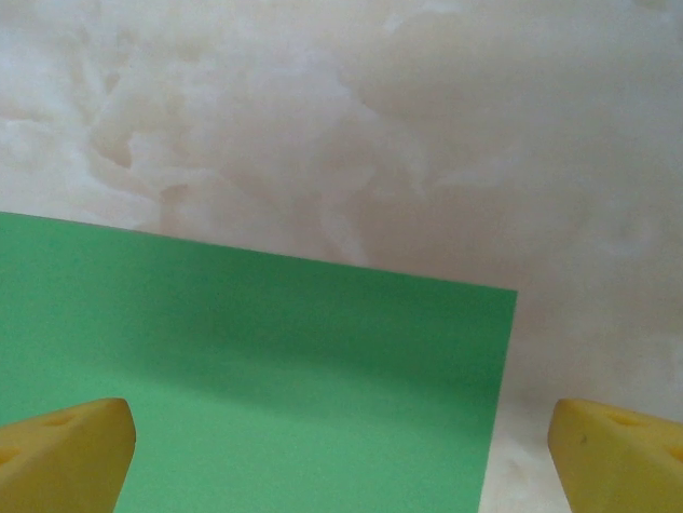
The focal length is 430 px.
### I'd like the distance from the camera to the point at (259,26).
Somewhere near 4.2 inches.

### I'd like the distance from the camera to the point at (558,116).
Somewhere near 3.9 inches.

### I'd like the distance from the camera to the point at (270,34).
Somewhere near 4.2 inches.

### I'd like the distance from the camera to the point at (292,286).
Somewhere near 4.4 inches.

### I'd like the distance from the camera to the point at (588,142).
Somewhere near 3.8 inches.

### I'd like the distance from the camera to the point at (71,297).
Somewhere near 4.8 inches.

